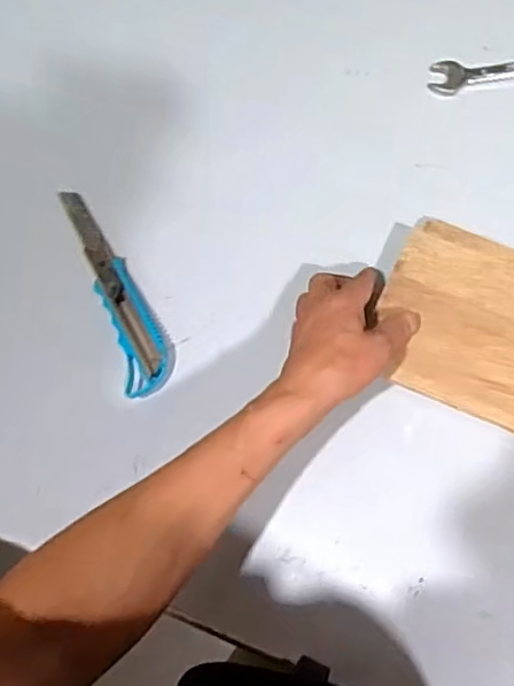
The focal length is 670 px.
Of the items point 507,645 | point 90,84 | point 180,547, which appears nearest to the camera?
point 180,547

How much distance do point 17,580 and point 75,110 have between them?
492 mm

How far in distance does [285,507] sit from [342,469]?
5.8 cm

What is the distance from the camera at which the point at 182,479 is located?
45.0 cm

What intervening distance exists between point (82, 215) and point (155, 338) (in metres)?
0.14

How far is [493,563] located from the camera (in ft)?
1.70

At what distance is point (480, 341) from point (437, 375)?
47 mm

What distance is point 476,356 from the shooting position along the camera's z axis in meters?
0.53

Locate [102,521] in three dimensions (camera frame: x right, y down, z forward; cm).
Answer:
(-9.2, 11.4, 43.7)

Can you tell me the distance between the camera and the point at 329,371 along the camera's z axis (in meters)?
0.47

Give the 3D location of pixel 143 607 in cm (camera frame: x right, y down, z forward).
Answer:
(-6.9, 17.0, 43.5)

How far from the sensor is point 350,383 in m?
0.48

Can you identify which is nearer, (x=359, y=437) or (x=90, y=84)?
(x=359, y=437)

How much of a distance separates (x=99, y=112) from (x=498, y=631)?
623 millimetres

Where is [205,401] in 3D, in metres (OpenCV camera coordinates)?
(-0.042, 0.058, 0.632)

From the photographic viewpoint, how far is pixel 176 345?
2.058 ft

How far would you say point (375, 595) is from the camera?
530 millimetres

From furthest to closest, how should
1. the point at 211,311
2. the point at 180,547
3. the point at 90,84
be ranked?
the point at 90,84 → the point at 211,311 → the point at 180,547

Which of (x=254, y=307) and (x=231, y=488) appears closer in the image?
(x=231, y=488)

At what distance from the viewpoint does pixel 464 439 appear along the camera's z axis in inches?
21.44

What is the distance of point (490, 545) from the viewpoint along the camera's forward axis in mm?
522

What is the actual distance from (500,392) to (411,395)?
7.9 centimetres

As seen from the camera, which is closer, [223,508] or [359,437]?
[223,508]
